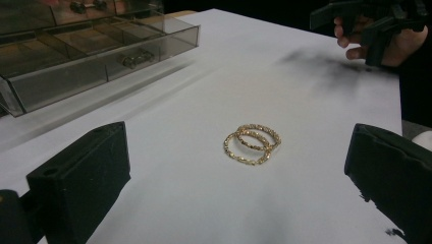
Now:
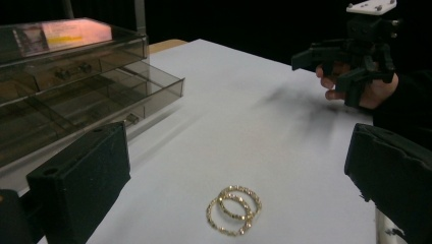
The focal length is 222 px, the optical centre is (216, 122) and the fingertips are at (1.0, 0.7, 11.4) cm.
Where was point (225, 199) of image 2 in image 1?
[243, 134]
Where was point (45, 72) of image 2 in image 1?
[60, 2]
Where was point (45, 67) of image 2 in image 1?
out of view
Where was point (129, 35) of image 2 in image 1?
out of view
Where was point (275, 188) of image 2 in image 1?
[295, 129]
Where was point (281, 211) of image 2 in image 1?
[302, 147]
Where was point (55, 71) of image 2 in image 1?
[70, 1]
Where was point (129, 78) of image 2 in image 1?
[143, 30]
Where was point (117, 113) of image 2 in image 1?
[131, 46]
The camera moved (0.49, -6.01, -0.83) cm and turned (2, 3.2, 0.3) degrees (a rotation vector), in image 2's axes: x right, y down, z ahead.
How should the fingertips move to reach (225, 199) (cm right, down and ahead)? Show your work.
Same point in image 1: (243, 134)
Lens distortion: small
Corrected for the turn = (243, 134) rotated by (-2, -3.2, -0.3) degrees = (231, 142)
Shift in y = 142 - 199 = -57 px
Pixels from centre = 142 - 122 = 20 px
Depth = (focal length × move down - pixels from centre × move ahead) / shift = (222 × (-6.01) - 20 × (-0.83)) / (-57) = (-1334.22 - (-16.6)) / (-57) = -1317.62 / (-57) = 23.1 cm
Right of the camera = (x - centre x) × depth / focal length = (225 - 216) × 23.1 / 222 = 0.9 cm
Down from the camera = (y - centre y) × depth / focal length = (199 - 122) × 23.1 / 222 = 8.0 cm
Offset = (right, down, depth) - fingertips = (0.9, 8.0, 23.1) - (1.0, 0.7, 11.4) = (-0.1, 7.3, 11.7) cm
Between the fingers? no
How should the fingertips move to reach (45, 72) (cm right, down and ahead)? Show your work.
Same point in image 1: (60, 2)
Lens distortion: small
Corrected for the turn = (60, 2) rotated by (-2, -3.2, -0.3) degrees = (43, 8)
Shift in y = 8 - 72 = -64 px
Pixels from centre = 8 - 122 = -114 px
Depth = (focal length × move down - pixels from centre × move ahead) / shift = (222 × (-6.01) - (-114) × (-0.83)) / (-64) = (-1334.22 - 94.62) / (-64) = -1428.84 / (-64) = 22.3 cm
Right of the camera ≈ -17.4 cm
Down from the camera ≈ -5.0 cm
Offset = (right, down, depth) - fingertips = (-17.4, -5.0, 22.3) - (1.0, 0.7, 11.4) = (-18.4, -5.7, 10.9) cm
Between the fingers? no
